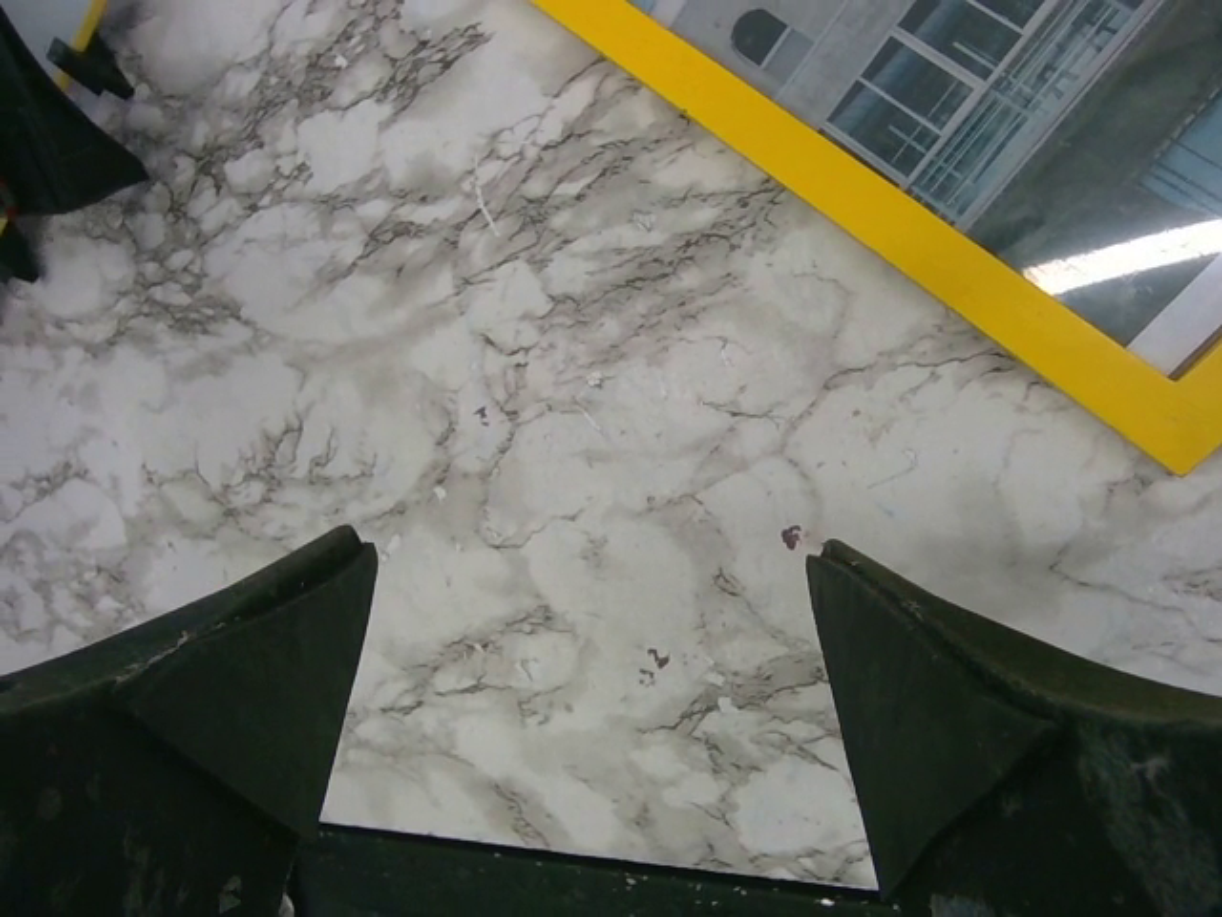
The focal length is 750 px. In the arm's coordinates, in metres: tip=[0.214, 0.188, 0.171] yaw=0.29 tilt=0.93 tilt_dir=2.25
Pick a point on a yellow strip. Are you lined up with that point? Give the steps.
Yellow strip: pixel (1173, 419)
Where the gripper would land if lowered vertically: (793, 499)
Offset right in the image ≈ 0.118 m
Offset up in the image ≈ 0.027 m
Image right, in the arm's axes = (cos(yaw), sin(yaw)) = (cos(0.29), sin(0.29)) = (0.958, 0.286)
Image up, in the arm's axes = (-sin(yaw), cos(yaw)) = (-0.286, 0.958)
Move = offset right · image right + offset up · image up = 0.118 · (0.958, 0.286) + 0.027 · (-0.286, 0.958) = (0.105, 0.060) m
New position = tip + move = (0.214, 0.188) + (0.105, 0.060) = (0.319, 0.248) m
Length of the move = √(0.105² + 0.060²) = 0.121 m
Lined up (within 0.02 m)? 0.121 ≥ 0.02, so no
